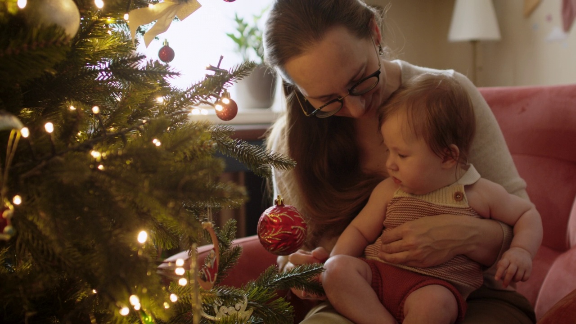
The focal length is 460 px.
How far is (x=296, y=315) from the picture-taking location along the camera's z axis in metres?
1.16

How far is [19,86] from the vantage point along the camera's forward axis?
55 centimetres

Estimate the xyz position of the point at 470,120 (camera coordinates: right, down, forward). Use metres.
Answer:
(0.40, -0.09, 1.00)

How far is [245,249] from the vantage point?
1.26m

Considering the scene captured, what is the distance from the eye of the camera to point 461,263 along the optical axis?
3.17ft

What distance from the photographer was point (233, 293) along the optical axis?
720mm

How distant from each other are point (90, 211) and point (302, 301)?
77cm

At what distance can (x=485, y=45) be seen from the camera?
275 centimetres

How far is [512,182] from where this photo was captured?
3.70 feet

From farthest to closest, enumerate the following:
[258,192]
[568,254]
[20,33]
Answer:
1. [258,192]
2. [568,254]
3. [20,33]

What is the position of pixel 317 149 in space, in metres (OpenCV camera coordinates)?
(0.08, -0.04, 1.28)

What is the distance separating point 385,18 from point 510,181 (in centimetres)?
58

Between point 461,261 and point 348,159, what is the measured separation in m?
0.43

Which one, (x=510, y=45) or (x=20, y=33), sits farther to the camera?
(x=510, y=45)

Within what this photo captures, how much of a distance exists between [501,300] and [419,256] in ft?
0.89

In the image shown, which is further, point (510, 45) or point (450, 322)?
point (510, 45)

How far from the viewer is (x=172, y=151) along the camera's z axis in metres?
0.53

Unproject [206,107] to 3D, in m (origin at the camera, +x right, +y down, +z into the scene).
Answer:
(-0.31, -0.20, 1.73)

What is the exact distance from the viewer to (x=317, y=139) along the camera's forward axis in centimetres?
129

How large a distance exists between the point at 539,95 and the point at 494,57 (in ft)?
4.73

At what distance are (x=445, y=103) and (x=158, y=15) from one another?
0.60m

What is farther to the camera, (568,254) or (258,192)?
(258,192)

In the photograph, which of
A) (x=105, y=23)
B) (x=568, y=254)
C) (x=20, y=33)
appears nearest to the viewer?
(x=20, y=33)
